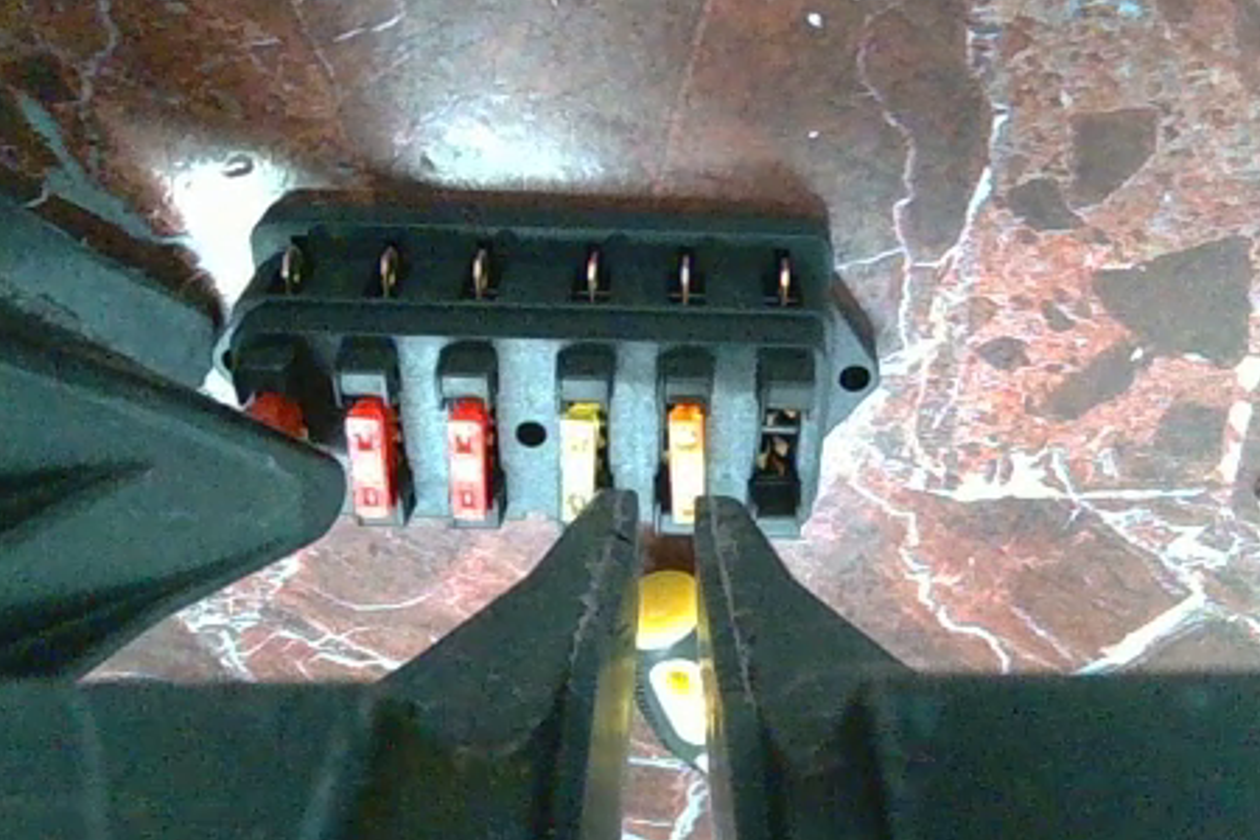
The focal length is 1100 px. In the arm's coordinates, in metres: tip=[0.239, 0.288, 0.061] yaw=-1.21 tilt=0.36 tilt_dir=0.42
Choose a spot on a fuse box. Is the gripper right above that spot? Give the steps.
Fuse box: at (541, 348)
Spot straight below the gripper: (640, 426)
Error right in the image ≈ -0.014 m
Error up in the image ≈ 0.013 m
Image right, in the arm's axes = (cos(yaw), sin(yaw)) = (cos(-1.21), sin(-1.21)) = (0.353, -0.936)
Image up, in the arm's axes = (-sin(yaw), cos(yaw)) = (0.936, 0.353)
Move = error right · image right + error up · image up = -0.014 · (0.353, -0.936) + 0.013 · (0.936, 0.353) = (0.007, 0.018) m
Goal = tip + move = (0.239, 0.288) + (0.007, 0.018) = (0.246, 0.306) m
Distance to move = √(0.007² + 0.018²) = 0.019 m
Lined up (within 0.02 m)? 0.019 < 0.02, so yes
